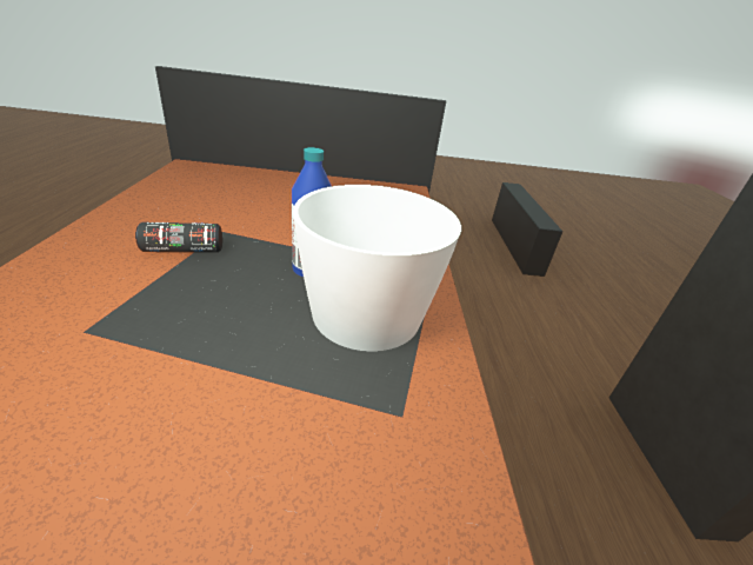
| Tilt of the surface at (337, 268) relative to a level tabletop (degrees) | 83 |
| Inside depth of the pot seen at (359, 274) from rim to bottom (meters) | 0.17 |
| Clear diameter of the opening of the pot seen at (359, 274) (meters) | 0.21 |
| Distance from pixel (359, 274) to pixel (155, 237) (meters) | 0.43 |
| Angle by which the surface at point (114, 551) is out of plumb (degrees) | 90 |
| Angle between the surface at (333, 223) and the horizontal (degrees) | 82 |
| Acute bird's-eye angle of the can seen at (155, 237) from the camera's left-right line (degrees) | 10 |
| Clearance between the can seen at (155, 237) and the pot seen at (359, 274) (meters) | 0.21 |
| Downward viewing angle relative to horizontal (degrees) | 33 |
